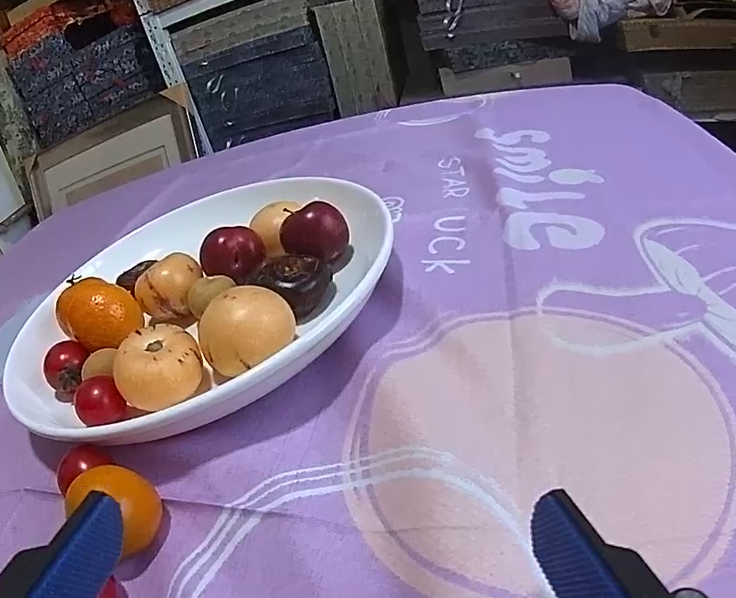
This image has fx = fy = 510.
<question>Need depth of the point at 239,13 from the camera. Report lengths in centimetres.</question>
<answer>119.6</answer>
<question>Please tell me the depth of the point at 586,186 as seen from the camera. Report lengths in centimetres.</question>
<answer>34.5</answer>
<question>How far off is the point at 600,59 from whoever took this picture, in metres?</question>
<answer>1.103</answer>
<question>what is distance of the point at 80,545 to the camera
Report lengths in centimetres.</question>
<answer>8.3</answer>
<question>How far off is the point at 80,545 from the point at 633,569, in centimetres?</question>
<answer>10.8</answer>
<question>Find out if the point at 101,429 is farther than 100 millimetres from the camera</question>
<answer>Yes.</answer>
